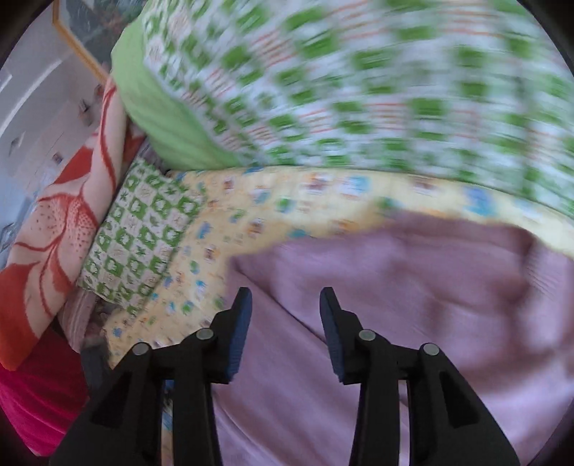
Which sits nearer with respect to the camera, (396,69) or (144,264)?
(396,69)

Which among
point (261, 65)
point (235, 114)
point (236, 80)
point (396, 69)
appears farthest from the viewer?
point (235, 114)

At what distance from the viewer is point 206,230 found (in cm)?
37.2

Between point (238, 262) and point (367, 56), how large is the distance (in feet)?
0.91

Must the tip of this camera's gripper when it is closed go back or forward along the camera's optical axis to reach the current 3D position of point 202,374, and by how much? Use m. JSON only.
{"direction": "back", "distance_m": 0.073}

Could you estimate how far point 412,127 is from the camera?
168mm

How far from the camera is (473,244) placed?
0.13 meters

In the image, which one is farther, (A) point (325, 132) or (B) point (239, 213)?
(B) point (239, 213)

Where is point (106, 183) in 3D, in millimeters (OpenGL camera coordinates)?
(-395, 119, -359)

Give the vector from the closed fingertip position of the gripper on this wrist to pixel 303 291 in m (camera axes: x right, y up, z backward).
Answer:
(0.017, -0.017, -0.085)

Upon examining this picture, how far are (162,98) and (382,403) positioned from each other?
43.3 centimetres

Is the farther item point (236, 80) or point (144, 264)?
point (144, 264)

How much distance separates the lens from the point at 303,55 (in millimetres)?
150

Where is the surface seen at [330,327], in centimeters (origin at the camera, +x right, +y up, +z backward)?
(2.0, -3.9, -9.0)

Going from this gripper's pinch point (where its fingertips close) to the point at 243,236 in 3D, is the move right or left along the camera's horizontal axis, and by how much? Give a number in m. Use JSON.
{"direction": "left", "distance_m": 0.062}

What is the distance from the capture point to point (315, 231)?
253mm

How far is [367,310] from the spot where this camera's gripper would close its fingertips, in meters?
0.09

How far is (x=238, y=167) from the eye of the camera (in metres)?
0.38

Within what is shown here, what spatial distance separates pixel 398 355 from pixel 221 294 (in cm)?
27.4

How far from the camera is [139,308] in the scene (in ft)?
1.36

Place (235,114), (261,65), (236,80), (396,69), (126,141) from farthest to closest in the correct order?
(126,141)
(235,114)
(236,80)
(261,65)
(396,69)

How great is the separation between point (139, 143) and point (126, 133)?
5.7 cm

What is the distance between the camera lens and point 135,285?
1.330 ft

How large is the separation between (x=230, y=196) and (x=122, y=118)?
0.35 meters

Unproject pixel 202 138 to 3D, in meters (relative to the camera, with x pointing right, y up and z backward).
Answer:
(-0.149, 0.178, -0.348)

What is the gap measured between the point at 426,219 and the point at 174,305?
0.41 meters

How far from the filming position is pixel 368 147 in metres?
0.23
